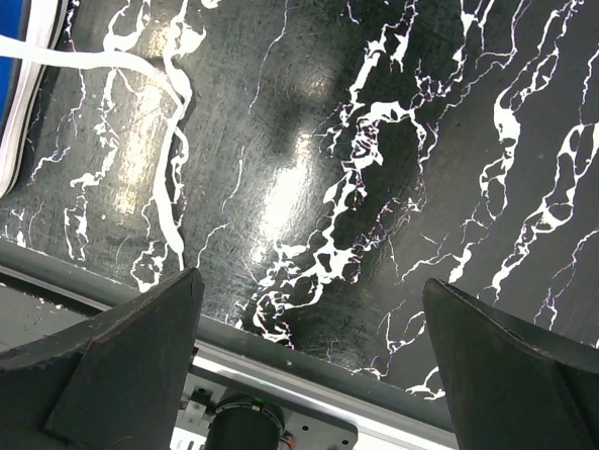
Measured from the camera, the point at 188,83 sits behind the point at 174,417 by 0.146 metres.
Along the camera's viewing axis, the point at 254,80 is 0.265 metres out.
In the comparison between the point at 115,149 and the point at 204,370, the closer to the camera is the point at 115,149.
The camera sees the point at 1,99 at a depth of 0.257 metres.
The estimated depth of the point at 389,18 from the camera is 0.245 metres.
